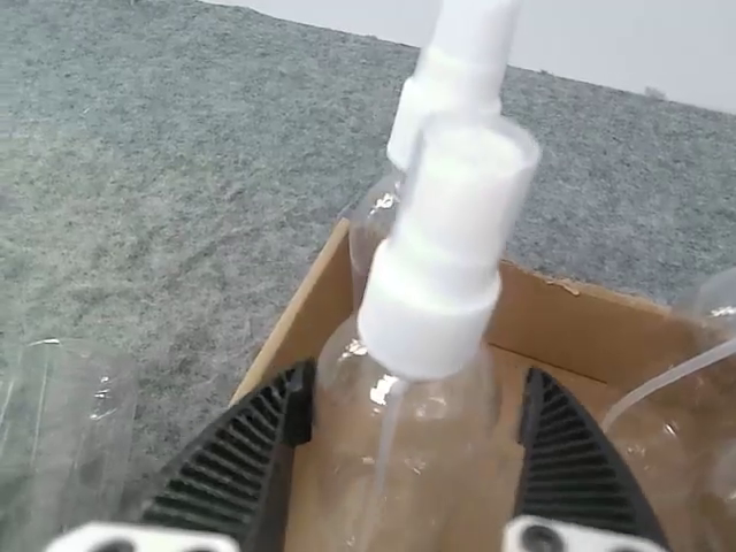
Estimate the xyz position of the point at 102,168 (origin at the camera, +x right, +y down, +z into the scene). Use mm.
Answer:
(-152, -60, 288)

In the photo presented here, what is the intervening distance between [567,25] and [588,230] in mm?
171

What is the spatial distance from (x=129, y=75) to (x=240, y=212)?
0.158m

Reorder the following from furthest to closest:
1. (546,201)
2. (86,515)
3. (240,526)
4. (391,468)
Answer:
(546,201) → (86,515) → (391,468) → (240,526)

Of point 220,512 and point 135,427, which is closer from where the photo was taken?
point 220,512

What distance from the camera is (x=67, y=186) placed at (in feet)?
0.911

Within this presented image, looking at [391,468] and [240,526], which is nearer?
[240,526]

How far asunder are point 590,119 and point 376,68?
15.8 cm

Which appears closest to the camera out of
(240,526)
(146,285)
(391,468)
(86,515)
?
(240,526)

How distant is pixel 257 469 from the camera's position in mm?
96

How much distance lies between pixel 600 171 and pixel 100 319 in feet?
1.002

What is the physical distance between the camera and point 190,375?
21.0 centimetres

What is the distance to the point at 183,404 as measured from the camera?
20.3cm

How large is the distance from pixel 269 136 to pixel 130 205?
0.091m

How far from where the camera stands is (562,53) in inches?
15.62

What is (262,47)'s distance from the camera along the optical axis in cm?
37.6

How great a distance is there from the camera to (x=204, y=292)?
0.237 metres

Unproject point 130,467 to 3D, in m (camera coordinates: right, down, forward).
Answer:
(-0.089, 0.068, 0.188)

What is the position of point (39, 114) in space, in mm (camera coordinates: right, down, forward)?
(-207, -99, 317)

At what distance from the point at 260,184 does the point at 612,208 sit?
0.215 metres

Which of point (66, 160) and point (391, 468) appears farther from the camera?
point (66, 160)

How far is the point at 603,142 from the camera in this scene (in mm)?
361

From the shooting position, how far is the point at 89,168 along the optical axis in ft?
0.942
